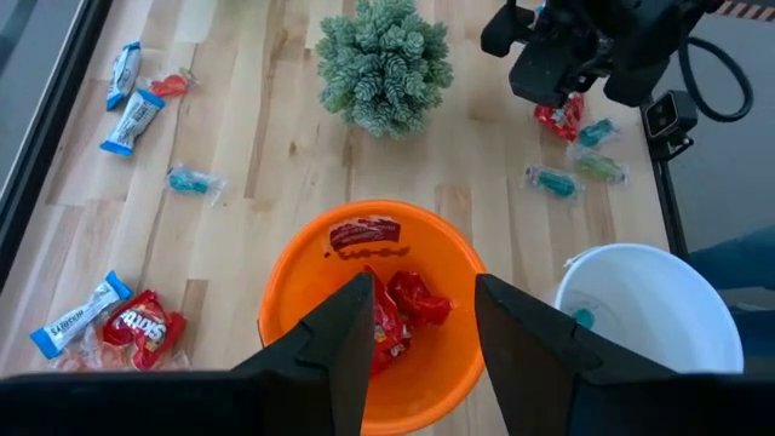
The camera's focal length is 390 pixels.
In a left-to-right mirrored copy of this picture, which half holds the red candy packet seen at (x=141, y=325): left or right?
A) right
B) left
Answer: A) right
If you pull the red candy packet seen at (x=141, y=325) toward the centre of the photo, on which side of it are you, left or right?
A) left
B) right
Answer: B) right
